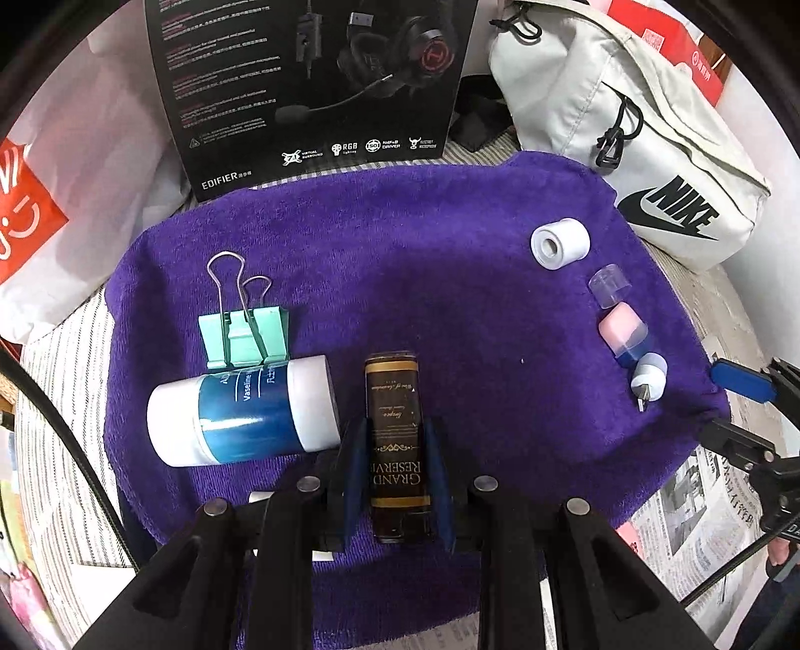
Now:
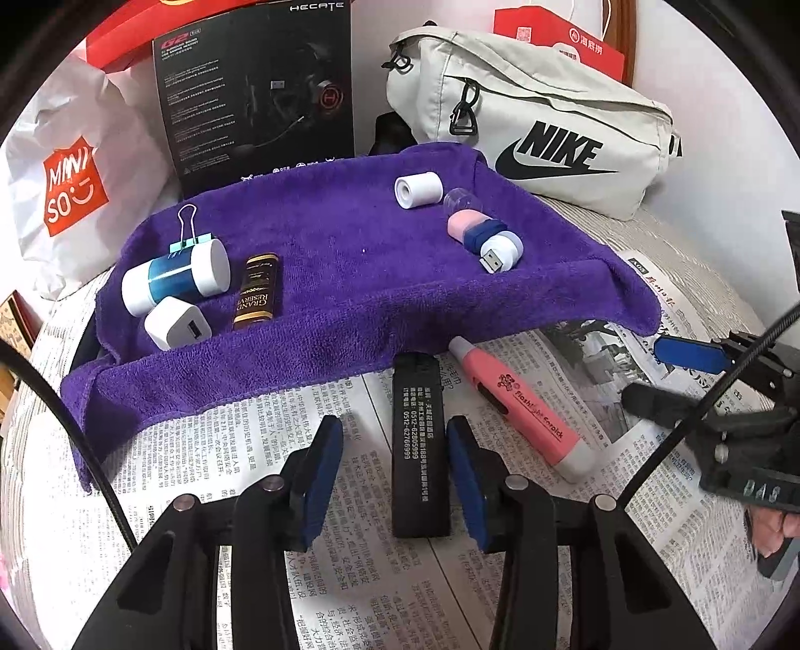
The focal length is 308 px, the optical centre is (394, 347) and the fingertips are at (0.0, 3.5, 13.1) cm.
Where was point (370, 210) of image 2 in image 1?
[499, 260]
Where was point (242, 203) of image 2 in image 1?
[305, 218]
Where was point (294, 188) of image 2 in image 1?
[386, 199]
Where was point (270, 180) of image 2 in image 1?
[353, 186]
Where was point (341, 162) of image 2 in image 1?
[459, 170]
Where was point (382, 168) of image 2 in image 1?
[509, 189]
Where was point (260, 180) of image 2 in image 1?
[337, 183]
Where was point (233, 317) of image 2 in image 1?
[366, 497]
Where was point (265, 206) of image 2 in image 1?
[342, 226]
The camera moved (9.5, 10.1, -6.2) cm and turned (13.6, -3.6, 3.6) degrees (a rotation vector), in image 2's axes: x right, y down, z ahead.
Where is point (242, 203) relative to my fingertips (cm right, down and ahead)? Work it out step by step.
Match in image 1: (305, 218)
Lens distortion: too large to triangulate
Depth by eye: about 23.2 cm
Right of the camera: about -13.8 cm
Down from the camera: about -13.1 cm
Offset = (right, down, depth) - fingertips = (-13.8, -13.1, 23.2) - (0.0, 3.5, 13.1) = (-13.8, -16.6, 10.1) cm
Between the fingers? no
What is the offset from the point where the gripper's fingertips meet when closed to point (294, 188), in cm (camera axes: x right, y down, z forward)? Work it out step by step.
Match in image 1: (386, 199)
Lens distortion: too large to triangulate
Depth by eye: about 24.2 cm
Right of the camera: about -9.1 cm
Down from the camera: about -14.5 cm
Offset = (right, down, depth) - fingertips = (-9.1, -14.5, 24.2) - (0.0, 3.5, 13.1) = (-9.1, -18.0, 11.1) cm
Between the fingers? no
